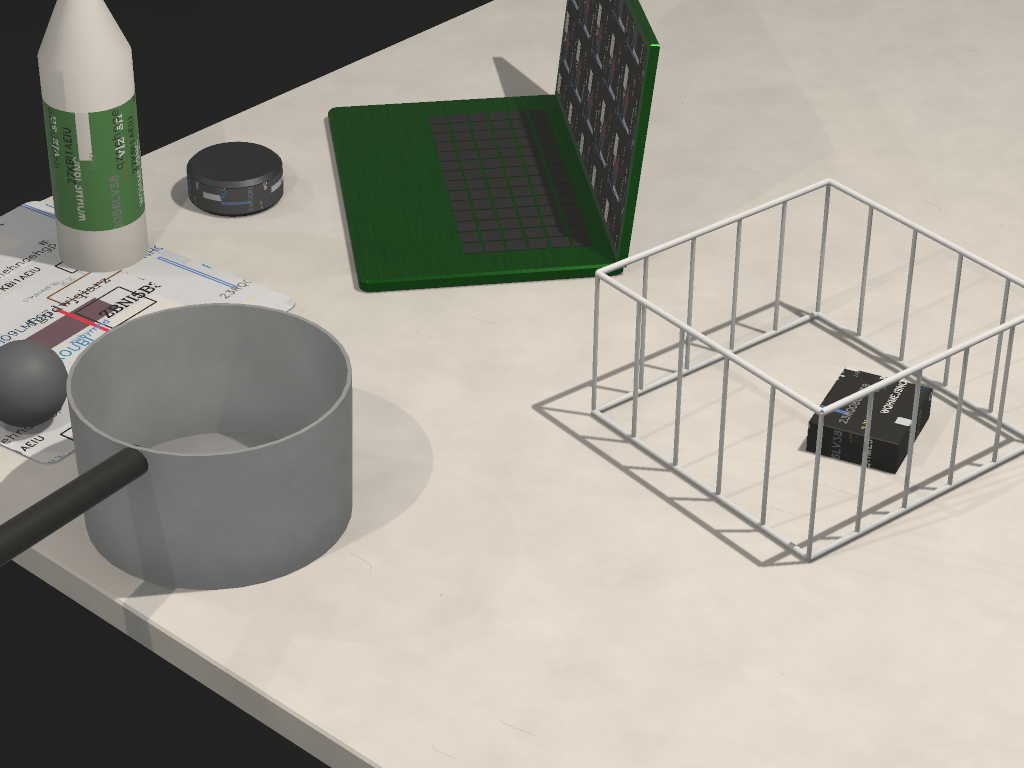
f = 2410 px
Input: what is distance between the box near x=884, y=421 and pixel x=851, y=557
Output: Around 0.14 meters.
Input: Depth order question: does the can near x=235, y=179 come after the ball near x=30, y=383 going away from the camera?
Output: Yes.
Input: Between the laptop near x=505, y=168 and the box near x=884, y=421, which is at greater depth?
Output: The laptop.
Input: Tell me how far into the scene pixel x=192, y=473 sits, measured from the camera.
Output: Around 1.62 meters.
Input: Which has the larger depth value, pixel x=77, y=213 or pixel x=269, y=753?
Output: Pixel x=269, y=753.
